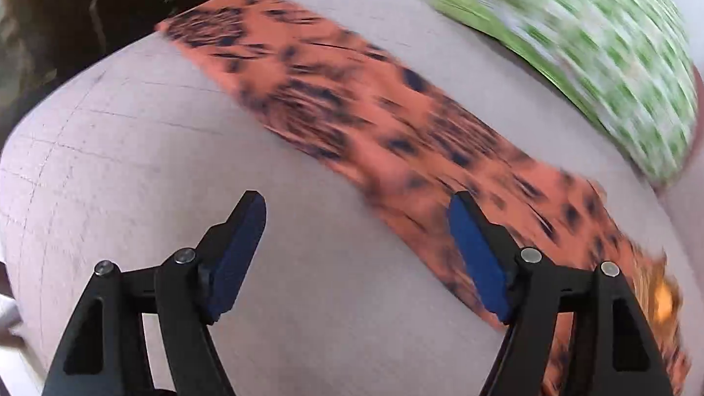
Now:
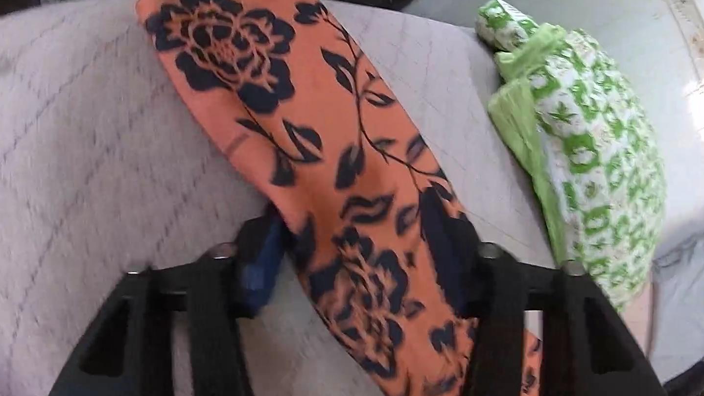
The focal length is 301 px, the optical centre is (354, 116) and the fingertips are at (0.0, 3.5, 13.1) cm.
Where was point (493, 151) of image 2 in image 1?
[455, 35]
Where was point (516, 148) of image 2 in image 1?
[473, 23]
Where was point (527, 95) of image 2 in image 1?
out of view
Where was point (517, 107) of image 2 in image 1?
out of view
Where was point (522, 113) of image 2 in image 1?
out of view
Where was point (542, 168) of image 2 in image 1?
[504, 28]
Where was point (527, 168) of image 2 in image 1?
[492, 34]
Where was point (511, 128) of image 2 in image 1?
[458, 10]
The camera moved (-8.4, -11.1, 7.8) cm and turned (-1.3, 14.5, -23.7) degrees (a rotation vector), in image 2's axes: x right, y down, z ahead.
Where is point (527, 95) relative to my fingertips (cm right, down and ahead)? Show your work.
In image 1: out of view, so can't triangulate
Estimated depth ≈ 27.3 cm
Right of the camera ≈ 17.8 cm
Down from the camera ≈ -2.1 cm
From the fingertips = (right, down, depth) − fingertips = (17.8, -2.1, 27.3) − (0.0, 3.5, 13.1) = (17.8, -5.6, 14.2) cm
Between the fingers? no
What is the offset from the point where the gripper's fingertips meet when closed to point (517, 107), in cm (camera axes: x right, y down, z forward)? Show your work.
In image 1: out of view, so can't triangulate
Estimated depth ≈ 28.2 cm
Right of the camera ≈ 17.0 cm
Down from the camera ≈ -0.9 cm
From the fingertips = (right, down, depth) − fingertips = (17.0, -0.9, 28.2) − (0.0, 3.5, 13.1) = (17.0, -4.4, 15.1) cm
Between the fingers? no
